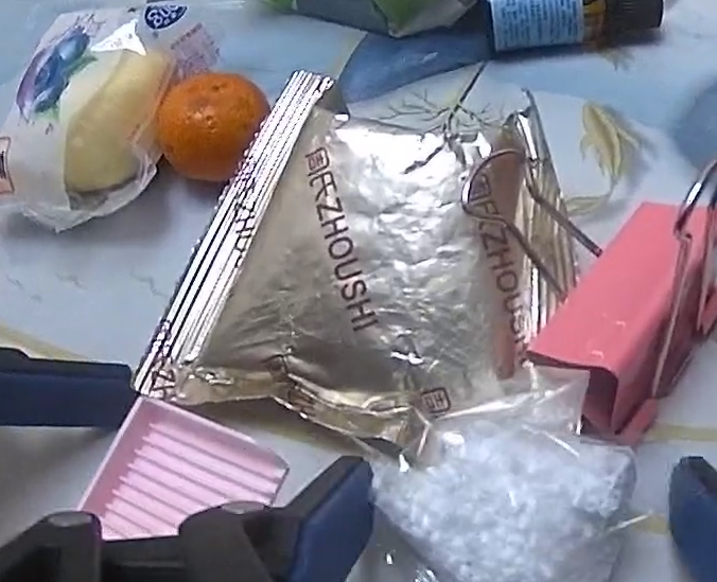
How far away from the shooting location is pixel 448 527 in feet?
0.458

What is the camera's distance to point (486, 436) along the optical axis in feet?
0.472

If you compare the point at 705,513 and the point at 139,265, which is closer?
the point at 705,513

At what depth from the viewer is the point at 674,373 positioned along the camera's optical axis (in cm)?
17.3

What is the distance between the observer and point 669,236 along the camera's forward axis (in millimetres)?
165

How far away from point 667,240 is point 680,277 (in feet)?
0.044

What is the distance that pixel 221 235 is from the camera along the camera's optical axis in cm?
21.0

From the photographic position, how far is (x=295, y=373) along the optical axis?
0.188 m

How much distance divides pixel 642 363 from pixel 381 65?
16.3cm

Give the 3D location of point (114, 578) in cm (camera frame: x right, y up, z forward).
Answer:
(-3.2, -3.6, 9.3)

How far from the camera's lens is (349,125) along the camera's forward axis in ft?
0.633

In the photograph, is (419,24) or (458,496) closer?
(458,496)

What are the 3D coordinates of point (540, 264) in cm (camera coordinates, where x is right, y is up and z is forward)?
(4.2, 0.6, 18.0)

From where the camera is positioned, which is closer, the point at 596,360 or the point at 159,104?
the point at 596,360

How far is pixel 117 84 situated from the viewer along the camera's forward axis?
240 mm

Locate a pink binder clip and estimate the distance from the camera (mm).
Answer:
(637, 323), 152 mm

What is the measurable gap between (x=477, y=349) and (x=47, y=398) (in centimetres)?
10.5

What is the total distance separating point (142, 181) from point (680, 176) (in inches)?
6.44
